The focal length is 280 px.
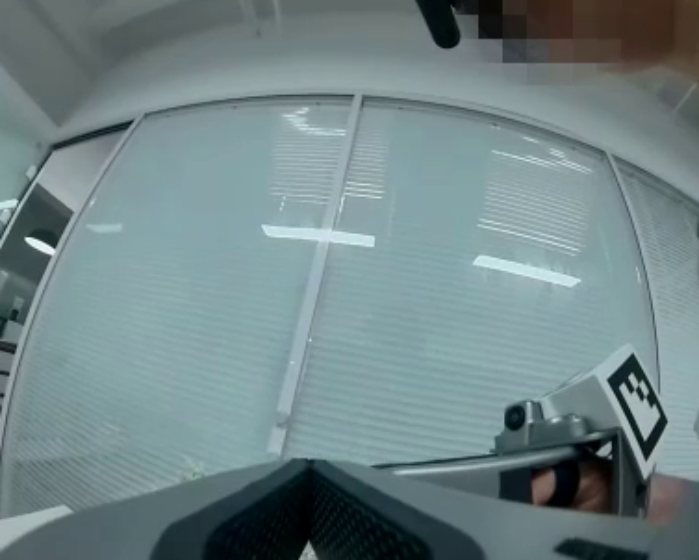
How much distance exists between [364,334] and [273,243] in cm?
35.6

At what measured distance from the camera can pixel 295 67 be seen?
3.868 ft

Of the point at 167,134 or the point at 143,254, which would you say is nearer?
the point at 143,254

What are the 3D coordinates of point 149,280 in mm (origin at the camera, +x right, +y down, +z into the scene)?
(-600, -16, 722)

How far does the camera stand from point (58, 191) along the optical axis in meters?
1.436

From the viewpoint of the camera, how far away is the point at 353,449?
53.8 cm

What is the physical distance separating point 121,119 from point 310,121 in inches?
42.11

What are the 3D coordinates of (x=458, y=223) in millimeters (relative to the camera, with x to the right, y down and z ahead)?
(310, -164, 793)

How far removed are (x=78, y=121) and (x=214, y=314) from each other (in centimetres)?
182.5

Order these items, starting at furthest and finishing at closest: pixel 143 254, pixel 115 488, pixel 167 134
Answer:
pixel 167 134, pixel 143 254, pixel 115 488

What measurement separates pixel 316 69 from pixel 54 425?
1.736 meters

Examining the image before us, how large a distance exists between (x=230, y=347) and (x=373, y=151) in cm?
75.6

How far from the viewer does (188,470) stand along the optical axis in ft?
1.623

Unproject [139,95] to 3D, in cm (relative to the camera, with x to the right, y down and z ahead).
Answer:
(-111.4, -110.3, 121.1)

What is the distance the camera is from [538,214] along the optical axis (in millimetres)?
817

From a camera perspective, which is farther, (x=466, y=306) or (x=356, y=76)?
(x=356, y=76)

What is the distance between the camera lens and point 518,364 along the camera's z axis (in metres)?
0.622

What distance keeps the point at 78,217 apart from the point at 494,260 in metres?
1.522

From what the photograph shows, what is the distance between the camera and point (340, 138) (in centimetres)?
95.0

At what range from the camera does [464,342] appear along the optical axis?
64.6 centimetres

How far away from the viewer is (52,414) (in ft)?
1.731

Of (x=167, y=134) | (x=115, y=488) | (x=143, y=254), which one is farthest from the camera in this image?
(x=167, y=134)

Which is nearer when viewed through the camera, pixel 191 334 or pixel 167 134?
pixel 191 334
